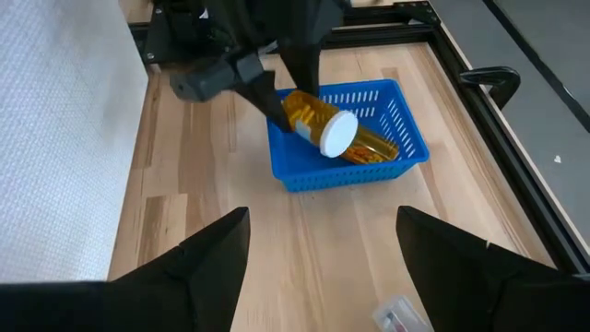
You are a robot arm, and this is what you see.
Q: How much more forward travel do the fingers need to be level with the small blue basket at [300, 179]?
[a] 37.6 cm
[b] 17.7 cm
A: [b] 17.7 cm
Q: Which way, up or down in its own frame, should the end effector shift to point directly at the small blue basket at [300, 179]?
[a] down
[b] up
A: [a] down
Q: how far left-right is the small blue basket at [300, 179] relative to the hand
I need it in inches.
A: left 0.5 in
